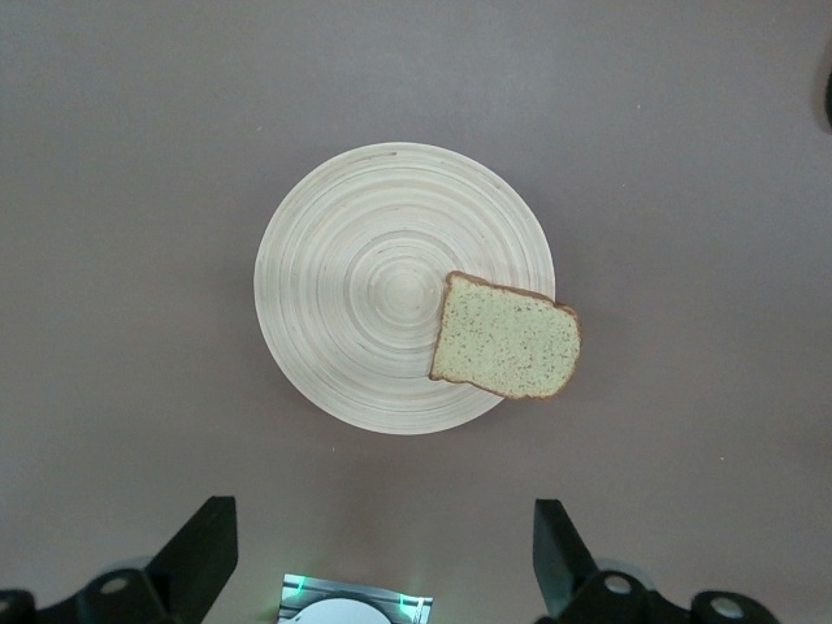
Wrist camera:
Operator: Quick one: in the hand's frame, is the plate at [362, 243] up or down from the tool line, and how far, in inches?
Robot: The TCP, moving up or down in the gripper's frame to center on the plate at [362, 243], needs to go 4.2in up.
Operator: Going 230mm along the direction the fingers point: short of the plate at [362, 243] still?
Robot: Yes.
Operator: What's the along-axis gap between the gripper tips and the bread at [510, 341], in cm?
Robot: Measured along the approach axis, the fingertips are short of the bread at [510, 341] by 34.3cm.
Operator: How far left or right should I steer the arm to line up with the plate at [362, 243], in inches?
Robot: Centering the tool tip on the plate at [362, 243] calls for a sideways translation of 2.0in to the left.
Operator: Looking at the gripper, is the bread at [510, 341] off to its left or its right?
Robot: Aligning the TCP with the bread at [510, 341] requires a shift to the right.
